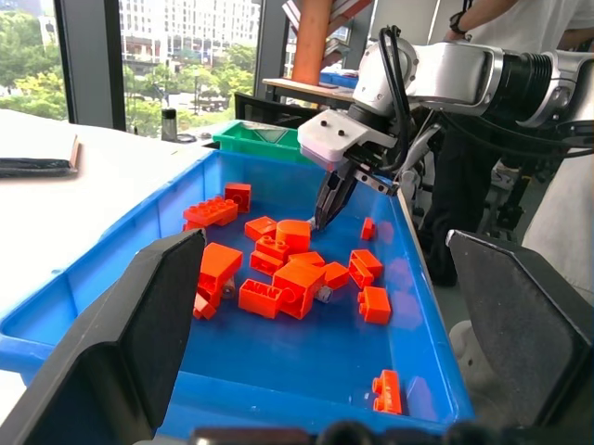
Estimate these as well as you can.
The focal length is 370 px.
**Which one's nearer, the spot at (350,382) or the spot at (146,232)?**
the spot at (350,382)

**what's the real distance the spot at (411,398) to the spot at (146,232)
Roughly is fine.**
232 mm

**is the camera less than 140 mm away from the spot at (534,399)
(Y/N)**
Y

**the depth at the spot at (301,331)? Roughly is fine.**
278 mm

